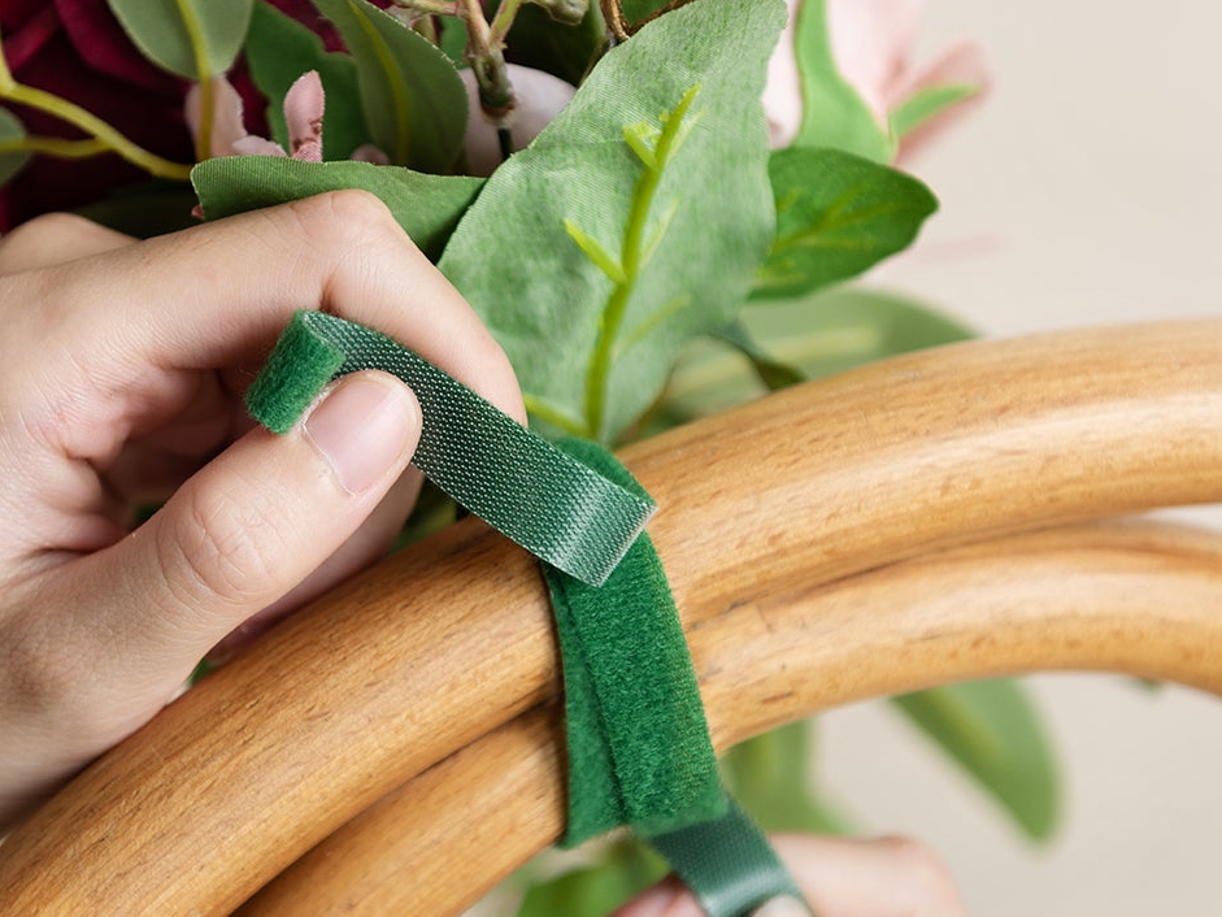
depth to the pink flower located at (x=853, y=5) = 40.0 cm
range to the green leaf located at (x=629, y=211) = 33.8 cm
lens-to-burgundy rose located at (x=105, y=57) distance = 36.4 cm
